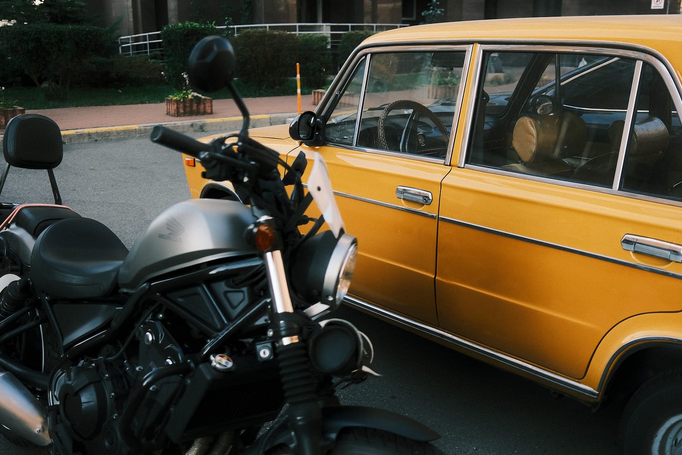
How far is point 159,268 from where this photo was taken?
2.28 meters

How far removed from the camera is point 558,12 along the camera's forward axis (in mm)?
21493

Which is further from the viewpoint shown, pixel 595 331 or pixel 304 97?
pixel 304 97

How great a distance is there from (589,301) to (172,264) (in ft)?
5.56

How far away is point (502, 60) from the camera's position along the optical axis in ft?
10.9

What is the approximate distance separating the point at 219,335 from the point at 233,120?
10.9m

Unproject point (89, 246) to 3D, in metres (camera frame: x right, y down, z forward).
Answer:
(-1.08, 0.08, 2.90)

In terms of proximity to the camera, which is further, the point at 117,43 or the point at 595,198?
the point at 117,43

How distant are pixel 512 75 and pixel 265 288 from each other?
201cm

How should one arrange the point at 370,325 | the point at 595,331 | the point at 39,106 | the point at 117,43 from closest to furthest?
the point at 595,331 → the point at 370,325 → the point at 39,106 → the point at 117,43

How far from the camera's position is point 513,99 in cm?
365

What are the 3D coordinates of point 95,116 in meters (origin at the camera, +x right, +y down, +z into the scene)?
(-4.82, -2.18, 13.28)

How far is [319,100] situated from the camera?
15.0m

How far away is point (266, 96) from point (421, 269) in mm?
14565

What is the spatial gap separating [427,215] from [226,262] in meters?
1.41

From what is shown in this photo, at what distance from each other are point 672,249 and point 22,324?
2843mm

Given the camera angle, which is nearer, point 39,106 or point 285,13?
point 39,106

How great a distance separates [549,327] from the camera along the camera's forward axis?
297cm

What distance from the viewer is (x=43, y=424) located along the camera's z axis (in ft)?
9.37

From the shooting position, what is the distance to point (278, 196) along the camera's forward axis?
6.89 ft

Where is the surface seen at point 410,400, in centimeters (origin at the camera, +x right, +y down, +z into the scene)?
(38, 94, 366)

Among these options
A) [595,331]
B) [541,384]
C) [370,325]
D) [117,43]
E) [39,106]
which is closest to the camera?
[595,331]

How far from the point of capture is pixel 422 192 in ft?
11.0
